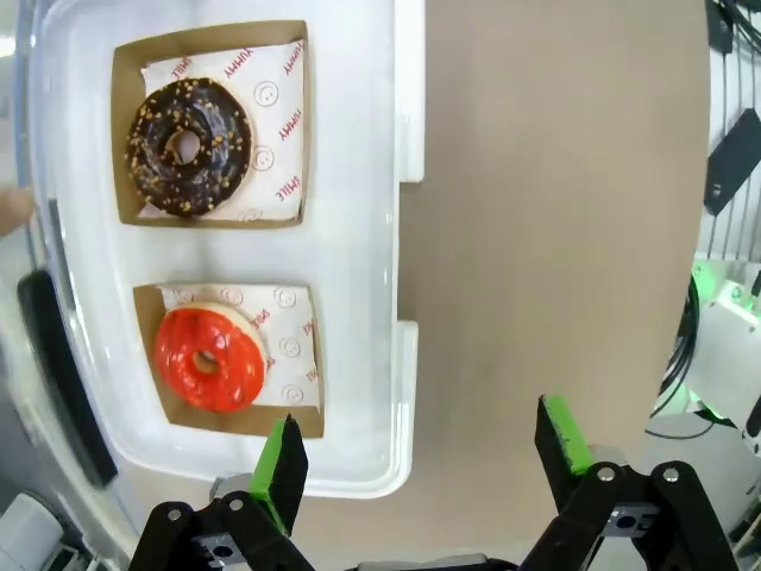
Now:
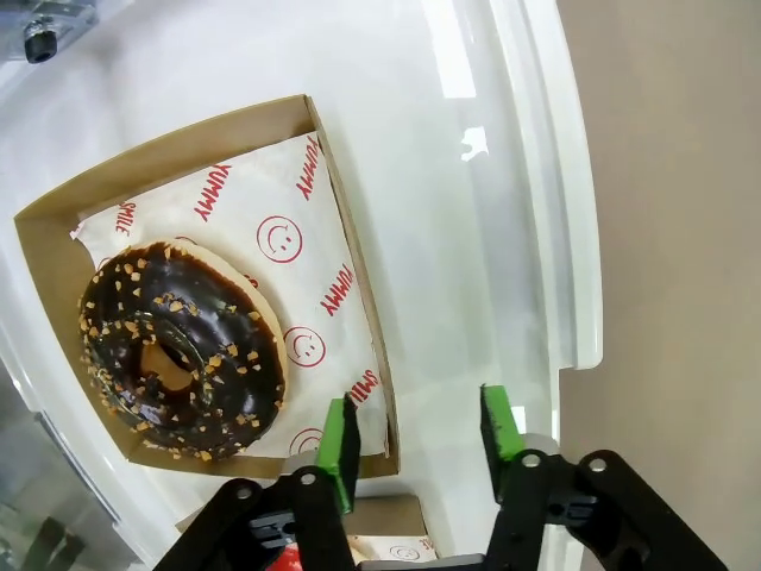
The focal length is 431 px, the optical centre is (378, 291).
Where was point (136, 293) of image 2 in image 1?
[187, 96]
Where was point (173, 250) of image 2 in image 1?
[213, 81]
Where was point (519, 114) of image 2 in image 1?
[396, 50]
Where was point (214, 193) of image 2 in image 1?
[238, 64]
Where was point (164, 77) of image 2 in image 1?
[231, 0]
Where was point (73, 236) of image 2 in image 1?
[142, 71]
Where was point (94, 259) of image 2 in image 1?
[147, 90]
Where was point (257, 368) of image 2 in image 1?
[239, 148]
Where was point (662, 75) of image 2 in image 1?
[486, 49]
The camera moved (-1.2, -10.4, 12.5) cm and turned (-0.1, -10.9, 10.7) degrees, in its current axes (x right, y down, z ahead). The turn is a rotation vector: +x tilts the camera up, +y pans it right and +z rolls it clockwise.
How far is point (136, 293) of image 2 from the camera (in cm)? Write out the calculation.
Same point in image 1: (187, 96)
Lens distortion: too large to triangulate
Depth by eye ≈ 13.4 cm
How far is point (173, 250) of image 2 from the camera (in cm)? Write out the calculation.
Same point in image 1: (213, 81)
Lens distortion: too large to triangulate
Depth by eye ≈ 13.8 cm
